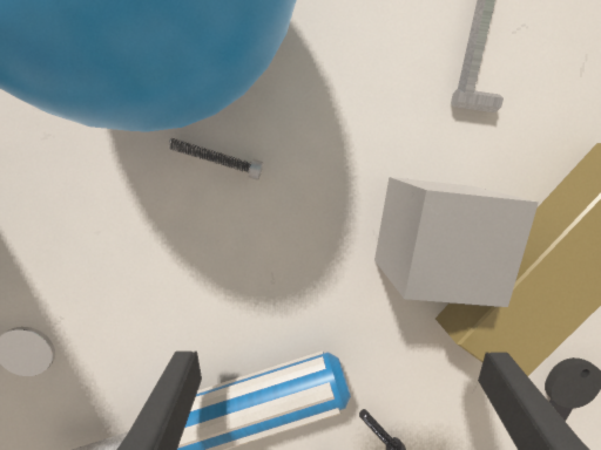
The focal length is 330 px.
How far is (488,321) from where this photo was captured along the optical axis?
110 mm

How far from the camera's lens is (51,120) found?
10.3 cm

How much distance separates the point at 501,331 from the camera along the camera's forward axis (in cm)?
11.1

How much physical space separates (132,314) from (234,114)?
8.0 cm

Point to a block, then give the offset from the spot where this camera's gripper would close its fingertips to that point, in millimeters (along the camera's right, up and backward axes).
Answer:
(544, 278), offset (66, 27, -3)

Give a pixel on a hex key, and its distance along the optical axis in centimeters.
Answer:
(473, 63), 10.1 centimeters

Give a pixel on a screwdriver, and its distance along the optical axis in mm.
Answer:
(260, 404), 112 mm

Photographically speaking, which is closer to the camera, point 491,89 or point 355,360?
point 491,89

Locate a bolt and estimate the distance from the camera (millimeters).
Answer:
(380, 431), 134 millimeters

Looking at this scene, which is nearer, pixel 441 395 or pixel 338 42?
pixel 338 42

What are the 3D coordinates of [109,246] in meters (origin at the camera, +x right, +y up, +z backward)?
(-0.065, -0.007, -0.114)

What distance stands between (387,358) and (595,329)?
85 millimetres

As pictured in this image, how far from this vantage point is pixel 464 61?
0.339 ft

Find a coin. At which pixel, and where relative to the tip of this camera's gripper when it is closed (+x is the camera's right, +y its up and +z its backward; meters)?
[26, 352], offset (-0.111, -0.002, -0.016)

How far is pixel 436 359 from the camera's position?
5.24 inches

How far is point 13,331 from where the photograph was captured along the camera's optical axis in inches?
4.64

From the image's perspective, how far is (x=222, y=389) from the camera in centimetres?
11.8

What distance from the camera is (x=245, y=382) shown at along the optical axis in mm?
118

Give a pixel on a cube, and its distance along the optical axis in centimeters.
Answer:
(452, 241), 8.8 centimeters

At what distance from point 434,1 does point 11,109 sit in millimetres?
133

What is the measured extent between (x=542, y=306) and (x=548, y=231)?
0.03m

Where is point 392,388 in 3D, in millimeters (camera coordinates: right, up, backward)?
(37, -67, -136)
